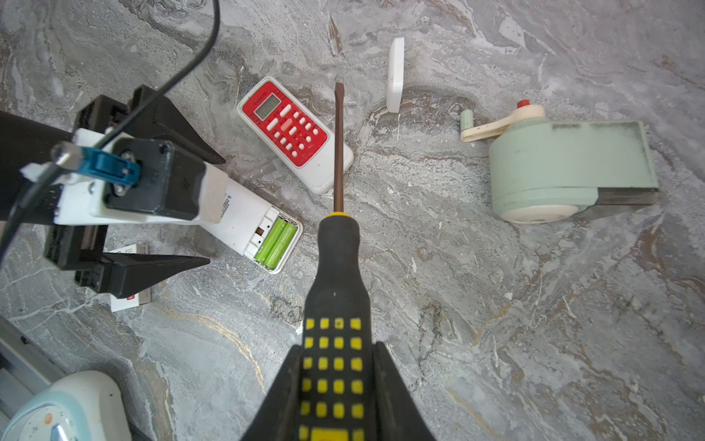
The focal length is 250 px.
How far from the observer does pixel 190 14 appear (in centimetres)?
31.7

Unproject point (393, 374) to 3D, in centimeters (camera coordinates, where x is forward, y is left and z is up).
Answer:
(6.7, -1.6, -4.0)

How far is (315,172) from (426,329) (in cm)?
16.5

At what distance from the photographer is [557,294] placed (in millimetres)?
204

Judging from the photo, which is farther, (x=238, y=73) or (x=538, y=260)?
(x=238, y=73)

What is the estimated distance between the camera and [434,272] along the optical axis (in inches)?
8.65

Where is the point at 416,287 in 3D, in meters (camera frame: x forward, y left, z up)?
(0.219, -0.072, -0.060)

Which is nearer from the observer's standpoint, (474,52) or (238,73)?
(474,52)

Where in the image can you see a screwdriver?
(338, 267)

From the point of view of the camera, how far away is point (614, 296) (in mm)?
199

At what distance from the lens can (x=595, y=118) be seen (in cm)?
22.6

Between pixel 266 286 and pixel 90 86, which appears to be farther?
pixel 90 86

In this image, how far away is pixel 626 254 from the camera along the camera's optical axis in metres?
0.203

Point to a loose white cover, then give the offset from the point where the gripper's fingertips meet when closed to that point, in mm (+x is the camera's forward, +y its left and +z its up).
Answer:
[395, 72], offset (128, -56, 172)

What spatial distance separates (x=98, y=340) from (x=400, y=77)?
15.01 inches

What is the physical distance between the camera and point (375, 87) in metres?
0.263

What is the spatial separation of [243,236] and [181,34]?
270 millimetres

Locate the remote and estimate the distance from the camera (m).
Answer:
(245, 221), 0.235 m

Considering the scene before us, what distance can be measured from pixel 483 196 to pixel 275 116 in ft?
0.705

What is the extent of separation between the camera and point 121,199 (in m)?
0.116
